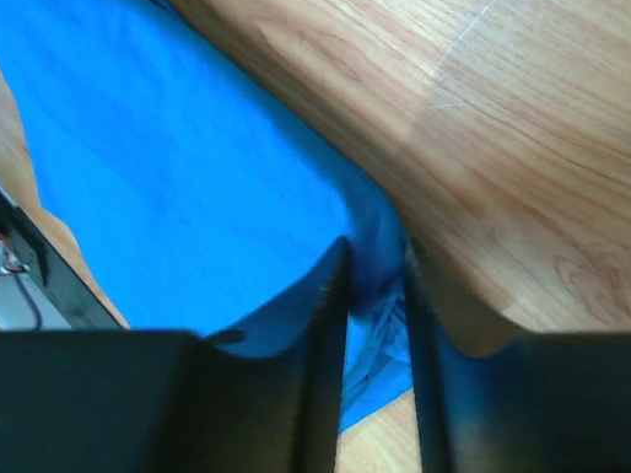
How long is a straight line from the fingertips to the blue cloth located at column 165, row 139? 99 mm
